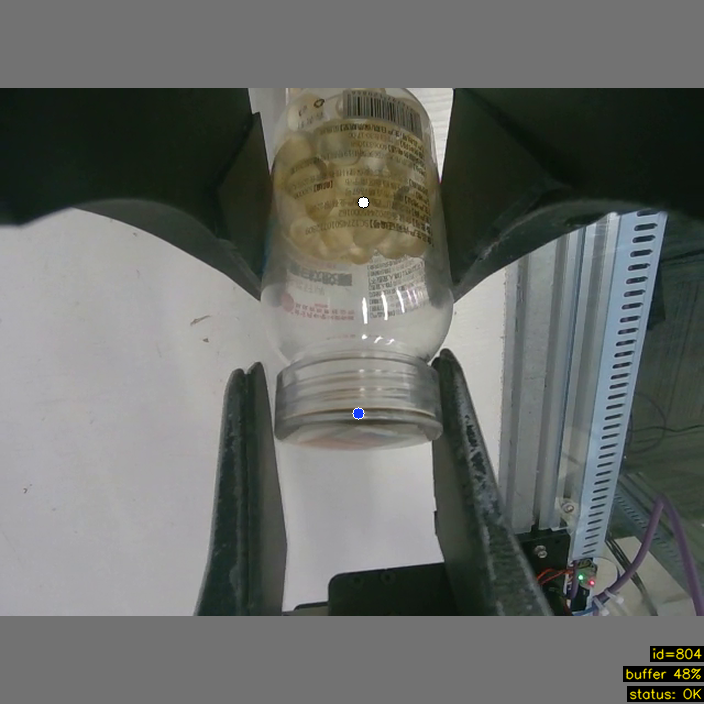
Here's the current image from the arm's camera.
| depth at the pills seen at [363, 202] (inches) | 3.9 |
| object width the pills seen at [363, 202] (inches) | 1.7 |
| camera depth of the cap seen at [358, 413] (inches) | 3.5 |
